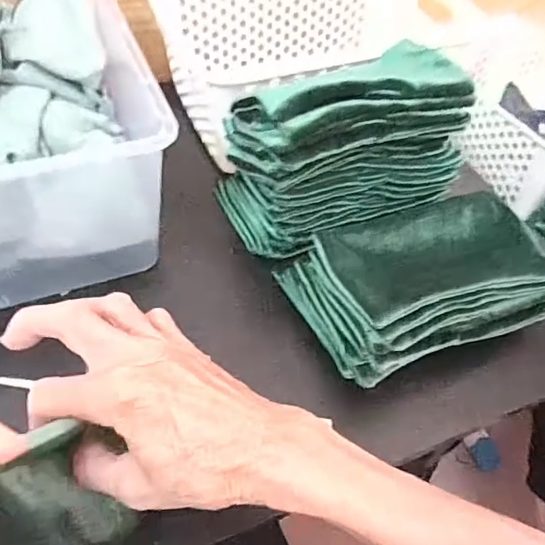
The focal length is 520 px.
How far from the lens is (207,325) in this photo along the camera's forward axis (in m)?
0.623

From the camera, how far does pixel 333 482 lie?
233mm

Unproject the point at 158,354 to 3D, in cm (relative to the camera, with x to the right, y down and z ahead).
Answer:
(-5.6, 4.1, 25.8)

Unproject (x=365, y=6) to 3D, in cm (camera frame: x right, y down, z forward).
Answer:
(11.5, -32.9, 65.4)

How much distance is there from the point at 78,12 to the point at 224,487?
0.422 m

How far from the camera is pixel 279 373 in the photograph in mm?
624

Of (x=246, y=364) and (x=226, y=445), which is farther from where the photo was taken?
(x=246, y=364)

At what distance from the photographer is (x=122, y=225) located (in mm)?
410

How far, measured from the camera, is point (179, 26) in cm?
57.9

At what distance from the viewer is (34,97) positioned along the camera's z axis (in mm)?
425

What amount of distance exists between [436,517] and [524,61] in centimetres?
84.7

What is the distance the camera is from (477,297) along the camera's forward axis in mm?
369

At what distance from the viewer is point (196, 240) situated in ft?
2.019

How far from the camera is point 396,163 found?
1.416 feet

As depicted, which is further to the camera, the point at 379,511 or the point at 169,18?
the point at 169,18

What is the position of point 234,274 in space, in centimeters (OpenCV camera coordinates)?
(-4.5, 0.3, 62.4)

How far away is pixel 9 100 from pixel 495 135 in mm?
504

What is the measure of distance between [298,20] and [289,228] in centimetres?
33.4

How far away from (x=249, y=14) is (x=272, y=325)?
1.179 ft

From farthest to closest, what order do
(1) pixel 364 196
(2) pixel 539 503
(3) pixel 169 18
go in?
(2) pixel 539 503 → (3) pixel 169 18 → (1) pixel 364 196

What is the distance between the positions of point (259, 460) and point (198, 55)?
51.2 cm

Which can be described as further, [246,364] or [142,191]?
[246,364]

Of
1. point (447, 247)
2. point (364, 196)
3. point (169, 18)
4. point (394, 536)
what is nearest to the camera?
point (394, 536)
